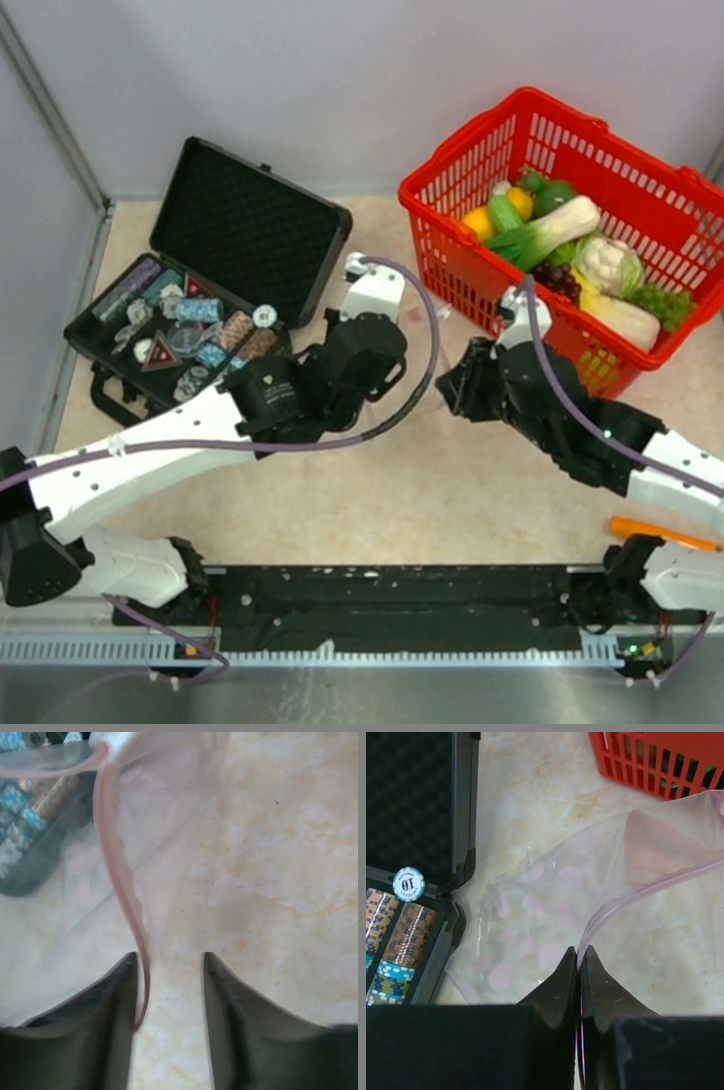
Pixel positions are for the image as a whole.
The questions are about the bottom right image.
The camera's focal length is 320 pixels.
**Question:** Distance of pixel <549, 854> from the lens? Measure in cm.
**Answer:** About 43.0 centimeters

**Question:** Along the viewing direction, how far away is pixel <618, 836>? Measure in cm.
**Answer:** About 41.4 centimeters

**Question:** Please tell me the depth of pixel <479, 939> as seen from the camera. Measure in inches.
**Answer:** About 16.6 inches

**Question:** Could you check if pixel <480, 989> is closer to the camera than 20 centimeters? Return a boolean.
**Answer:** False

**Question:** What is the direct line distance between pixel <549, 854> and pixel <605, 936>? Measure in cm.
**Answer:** About 13.3 centimeters

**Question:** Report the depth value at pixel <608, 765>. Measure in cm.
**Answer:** About 40.2 centimeters

